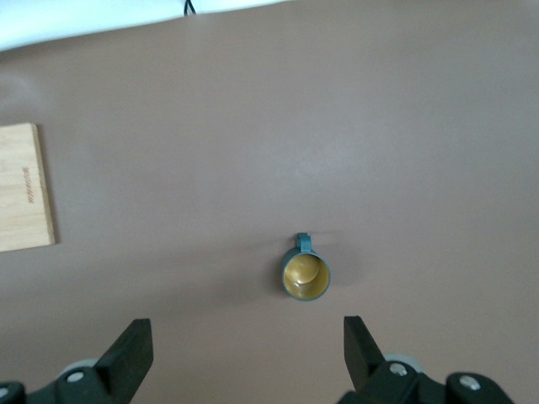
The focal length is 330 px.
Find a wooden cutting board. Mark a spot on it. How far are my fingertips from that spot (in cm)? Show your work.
Where the fingertips would meet: at (250, 321), depth ≈ 16.4 cm
Wooden cutting board: at (25, 210), depth ≈ 62.3 cm
Forward = object depth − fingertip depth = 62.3 − 16.4 = 45.9 cm
Right of the fingertips ≈ -46.4 cm
Down from the fingertips ≈ -4.5 cm
Total distance = √(forward² + right² + down²) = √(45.9² + (-46.4)² + (-4.5)²) = 65.4 cm
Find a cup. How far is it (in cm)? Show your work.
Pixel: (306, 271)
Edge pixels: (289, 250), (319, 296)
Apparent span = √((319 − 289)² + (296 − 250)²) = 55 px
Real span ≈ 10.1 cm
Depth = focal length × real span ÷ apparent span = 330 × 10.1 ÷ 55 = 60.6 cm
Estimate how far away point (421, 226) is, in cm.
63.4
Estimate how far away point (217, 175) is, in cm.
63.5
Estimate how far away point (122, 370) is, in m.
0.120
